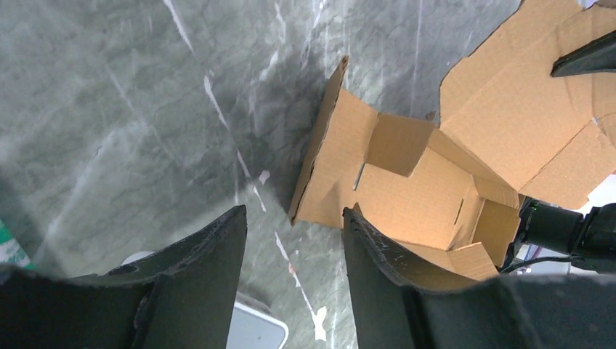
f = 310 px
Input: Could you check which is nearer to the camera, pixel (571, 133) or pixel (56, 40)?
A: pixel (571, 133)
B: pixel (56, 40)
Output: B
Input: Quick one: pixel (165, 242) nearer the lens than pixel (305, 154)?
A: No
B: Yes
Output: B
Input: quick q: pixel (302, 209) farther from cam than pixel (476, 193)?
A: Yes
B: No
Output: B
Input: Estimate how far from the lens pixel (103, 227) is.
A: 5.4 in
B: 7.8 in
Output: A
